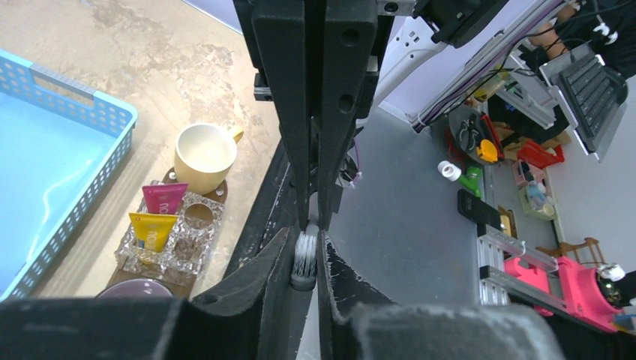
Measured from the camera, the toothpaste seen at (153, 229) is 35.1 centimeters away.
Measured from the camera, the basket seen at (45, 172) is 45.7 centimeters away.
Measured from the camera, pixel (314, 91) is 15.7 centimeters away.
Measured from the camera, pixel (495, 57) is 71.1 centimeters away.
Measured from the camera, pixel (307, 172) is 17.4 centimeters away.
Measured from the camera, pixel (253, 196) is 59.3 centimeters away.
